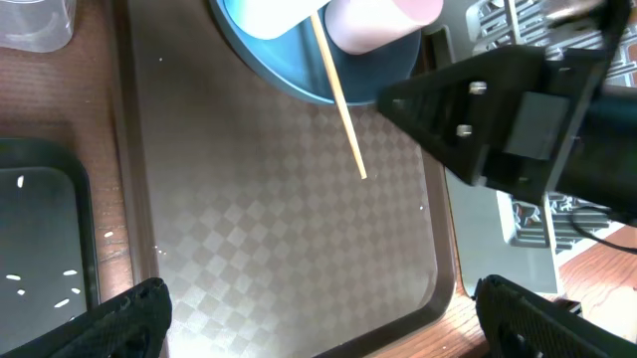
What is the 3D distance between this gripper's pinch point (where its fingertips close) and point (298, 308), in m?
0.185

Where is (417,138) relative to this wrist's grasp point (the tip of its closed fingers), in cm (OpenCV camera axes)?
(5.5, -5.7, 8.6)

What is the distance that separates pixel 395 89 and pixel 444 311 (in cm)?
25.8

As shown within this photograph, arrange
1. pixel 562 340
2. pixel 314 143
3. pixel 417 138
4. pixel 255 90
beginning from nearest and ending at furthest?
pixel 562 340, pixel 417 138, pixel 255 90, pixel 314 143

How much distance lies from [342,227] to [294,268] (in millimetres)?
59

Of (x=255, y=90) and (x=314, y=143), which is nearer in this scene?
(x=255, y=90)

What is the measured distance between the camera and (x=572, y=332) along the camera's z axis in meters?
0.062

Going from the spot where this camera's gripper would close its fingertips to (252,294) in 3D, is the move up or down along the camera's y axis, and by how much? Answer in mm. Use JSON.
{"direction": "down", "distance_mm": 54}

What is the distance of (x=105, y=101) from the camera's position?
0.207 metres

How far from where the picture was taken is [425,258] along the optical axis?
34.8 cm

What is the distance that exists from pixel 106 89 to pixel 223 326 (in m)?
0.181

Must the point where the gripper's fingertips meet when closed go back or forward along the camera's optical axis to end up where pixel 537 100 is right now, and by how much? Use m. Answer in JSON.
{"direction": "forward", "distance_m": 0.040}

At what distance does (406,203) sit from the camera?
13.41 inches

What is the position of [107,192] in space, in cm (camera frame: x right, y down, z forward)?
(-13.6, 0.8, 20.4)

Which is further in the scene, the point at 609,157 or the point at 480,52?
the point at 480,52

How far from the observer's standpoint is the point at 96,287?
0.196 meters

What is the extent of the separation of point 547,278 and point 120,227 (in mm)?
364

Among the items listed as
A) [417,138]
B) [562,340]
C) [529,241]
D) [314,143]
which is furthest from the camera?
[529,241]

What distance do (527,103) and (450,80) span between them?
0.039m

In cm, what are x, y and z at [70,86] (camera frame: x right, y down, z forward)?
(-15.6, -5.8, 19.9)

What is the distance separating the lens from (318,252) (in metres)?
0.280

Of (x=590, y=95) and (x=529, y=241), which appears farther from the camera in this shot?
(x=529, y=241)

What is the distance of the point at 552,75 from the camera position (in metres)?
0.134

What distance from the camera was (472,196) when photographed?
13.99 inches

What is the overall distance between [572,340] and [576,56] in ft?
0.382

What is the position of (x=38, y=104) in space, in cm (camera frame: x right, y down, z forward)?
(-16.8, -4.4, 19.0)

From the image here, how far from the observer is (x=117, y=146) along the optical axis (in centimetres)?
20.9
